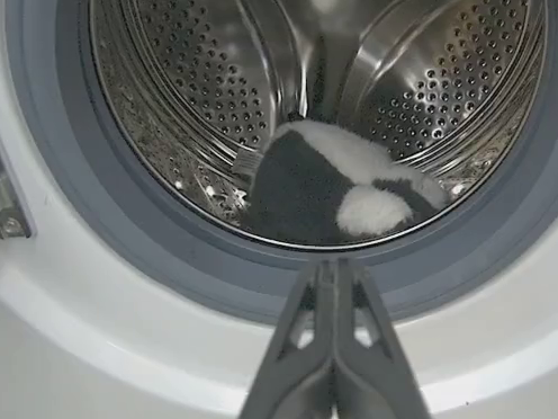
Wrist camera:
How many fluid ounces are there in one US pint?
16 fluid ounces
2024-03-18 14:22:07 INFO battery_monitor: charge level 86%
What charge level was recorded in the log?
The recorded charge level was 86%.
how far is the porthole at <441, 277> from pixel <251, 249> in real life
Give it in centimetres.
16.3 cm
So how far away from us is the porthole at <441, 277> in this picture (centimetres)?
36.3 cm
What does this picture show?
A gripper is in front of a washing machine whose metal drum holds a fluffy dark grey and white item.
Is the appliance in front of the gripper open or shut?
It is open.
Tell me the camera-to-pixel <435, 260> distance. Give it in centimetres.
38.0 cm
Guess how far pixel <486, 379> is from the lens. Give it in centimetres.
38.9 cm
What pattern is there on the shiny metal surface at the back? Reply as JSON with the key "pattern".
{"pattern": "small round holes"}
